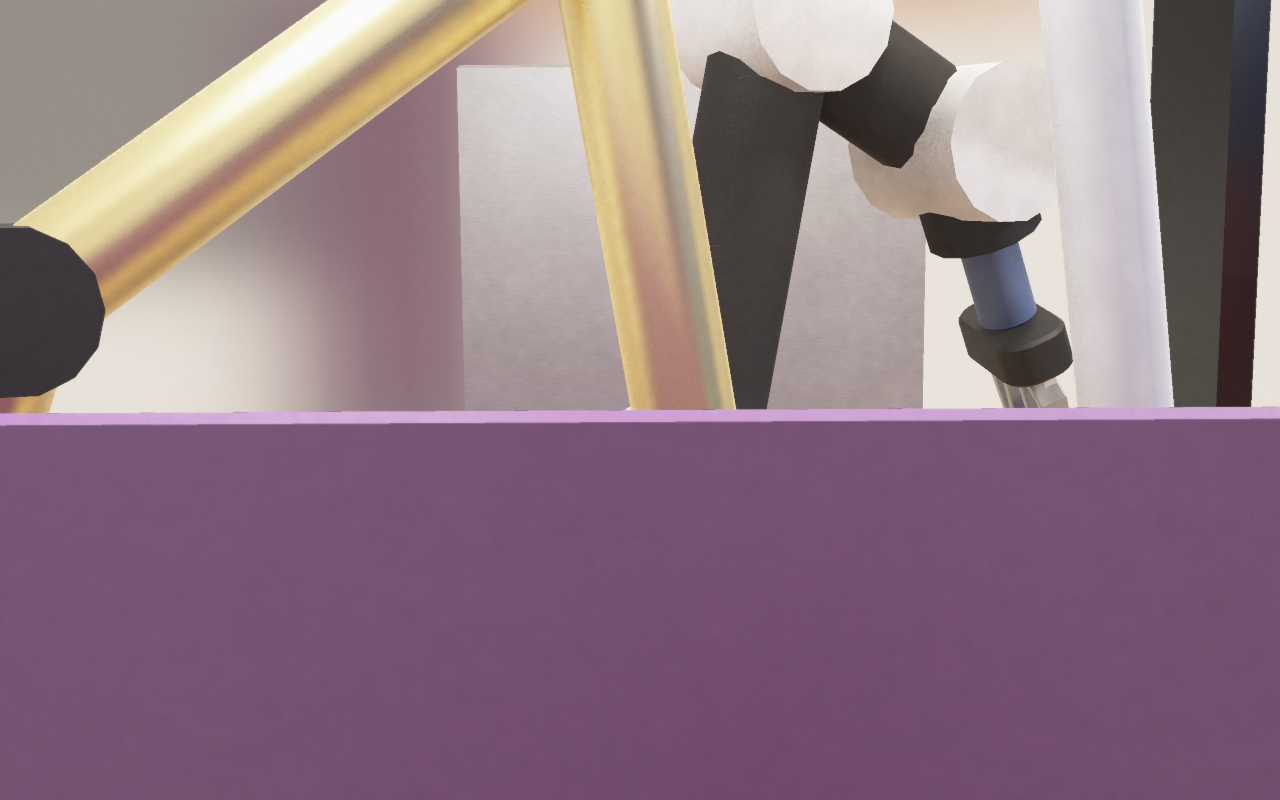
Where along the depth axis is the spot at (127,175), counting from the camera, in cm? Answer: The camera is 66.0 centimeters from the spot at (127,175).
Which one's further back, the spot at (194,431) or the spot at (977,336)? Answer: Looks like the spot at (977,336).
Depth estimate for the spot at (976,65), please. (in cm) Answer: It's 106.2 centimeters away.
For this photo, is the spot at (133,253) or the spot at (238,502) closer to the camera? Answer: I'd say the spot at (238,502).
Any idea how far the spot at (977,336) is from the spot at (127,175), in cm? Answer: I get 69.2 centimeters.
